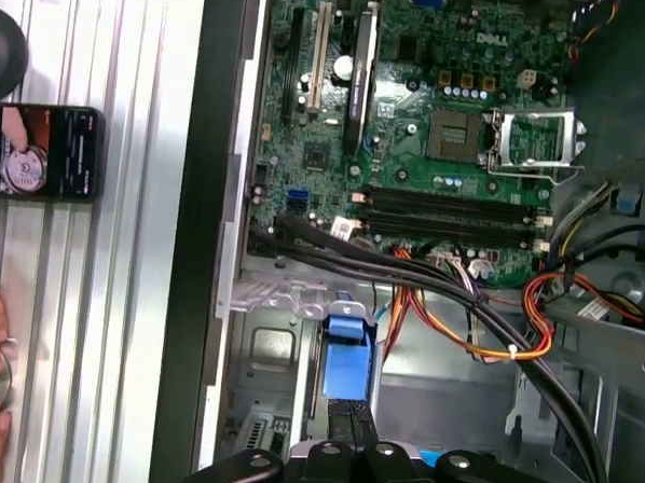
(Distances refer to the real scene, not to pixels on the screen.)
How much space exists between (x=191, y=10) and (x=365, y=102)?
201 mm

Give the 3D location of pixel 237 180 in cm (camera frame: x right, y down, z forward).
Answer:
(-3.9, -2.8, 19.8)

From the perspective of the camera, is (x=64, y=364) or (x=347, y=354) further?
(x=64, y=364)

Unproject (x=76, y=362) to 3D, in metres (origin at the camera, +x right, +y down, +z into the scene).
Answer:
(-0.213, 0.105, 0.365)

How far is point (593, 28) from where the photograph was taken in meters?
0.328

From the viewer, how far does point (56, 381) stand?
365mm

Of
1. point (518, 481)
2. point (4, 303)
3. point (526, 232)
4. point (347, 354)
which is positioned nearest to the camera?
point (518, 481)

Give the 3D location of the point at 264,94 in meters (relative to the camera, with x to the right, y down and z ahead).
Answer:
(-0.047, -0.121, 0.352)

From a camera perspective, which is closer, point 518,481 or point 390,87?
point 518,481

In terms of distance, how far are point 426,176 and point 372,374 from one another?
0.622 feet

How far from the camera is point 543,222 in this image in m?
0.334

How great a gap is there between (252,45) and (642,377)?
27.0cm

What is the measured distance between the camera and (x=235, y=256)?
0.657 feet

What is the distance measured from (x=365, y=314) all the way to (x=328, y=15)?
9.92 inches

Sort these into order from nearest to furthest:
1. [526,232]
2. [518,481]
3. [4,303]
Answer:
1. [518,481]
2. [526,232]
3. [4,303]

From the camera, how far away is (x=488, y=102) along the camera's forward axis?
352 mm

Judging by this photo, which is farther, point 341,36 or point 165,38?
point 165,38

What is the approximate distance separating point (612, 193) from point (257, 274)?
1.016 feet

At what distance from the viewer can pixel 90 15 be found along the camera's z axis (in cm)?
36.8

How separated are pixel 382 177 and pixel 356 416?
8.14 inches

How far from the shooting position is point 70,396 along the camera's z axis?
365mm

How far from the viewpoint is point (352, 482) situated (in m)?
0.103

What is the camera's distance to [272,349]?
363mm
